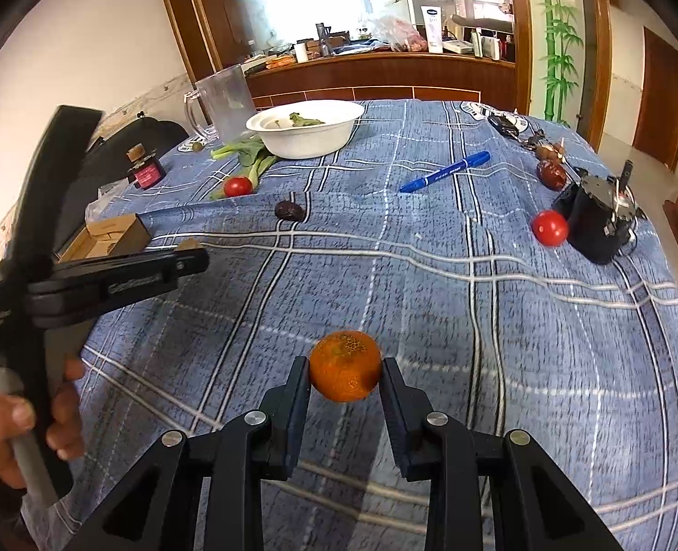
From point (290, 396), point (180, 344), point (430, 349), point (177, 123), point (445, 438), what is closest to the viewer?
point (445, 438)

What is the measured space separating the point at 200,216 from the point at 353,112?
0.229m

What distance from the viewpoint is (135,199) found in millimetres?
408

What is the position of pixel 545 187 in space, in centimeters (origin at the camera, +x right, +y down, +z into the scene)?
(21.9, -9.8, 22.8)

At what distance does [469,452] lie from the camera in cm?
5.8

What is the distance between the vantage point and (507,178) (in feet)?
0.770

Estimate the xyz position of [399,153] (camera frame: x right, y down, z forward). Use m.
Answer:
(0.071, -0.145, 0.304)

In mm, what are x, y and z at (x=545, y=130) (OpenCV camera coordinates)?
(336, -245, 321)

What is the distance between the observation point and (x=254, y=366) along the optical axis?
0.527 ft

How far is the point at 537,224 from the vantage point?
0.176 metres

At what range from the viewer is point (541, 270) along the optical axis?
163 mm

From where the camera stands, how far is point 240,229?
0.253 meters

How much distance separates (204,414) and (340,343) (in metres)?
0.105

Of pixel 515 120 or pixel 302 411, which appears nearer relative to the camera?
pixel 302 411

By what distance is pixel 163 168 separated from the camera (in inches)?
17.72

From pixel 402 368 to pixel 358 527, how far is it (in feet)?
0.289

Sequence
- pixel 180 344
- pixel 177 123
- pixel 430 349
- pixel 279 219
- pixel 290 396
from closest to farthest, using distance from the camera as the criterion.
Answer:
1. pixel 290 396
2. pixel 430 349
3. pixel 180 344
4. pixel 279 219
5. pixel 177 123

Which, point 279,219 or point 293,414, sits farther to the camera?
point 279,219

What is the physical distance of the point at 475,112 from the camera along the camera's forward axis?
36.5 cm

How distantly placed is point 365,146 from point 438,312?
254mm

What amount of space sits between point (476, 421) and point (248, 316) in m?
0.157

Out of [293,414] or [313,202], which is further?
[313,202]

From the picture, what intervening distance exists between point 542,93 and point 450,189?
82.1 centimetres
